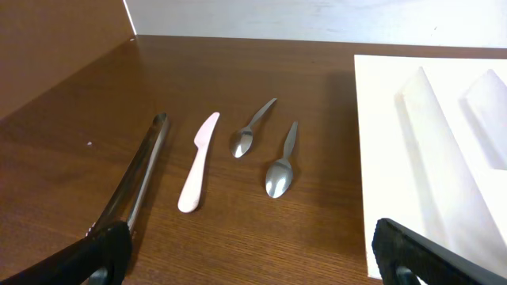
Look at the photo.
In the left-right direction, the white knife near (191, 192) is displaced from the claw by 7 cm to the left.
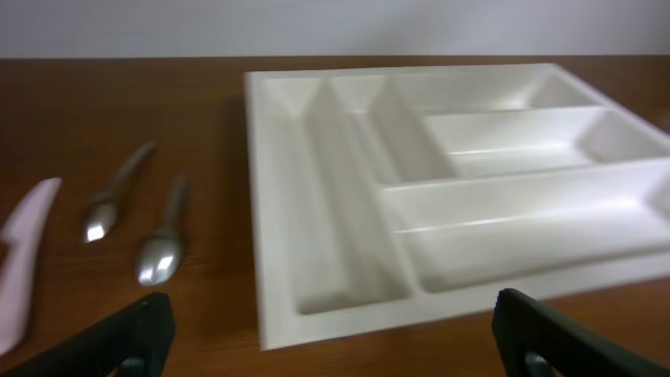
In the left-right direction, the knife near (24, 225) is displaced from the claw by 25 cm to the left.
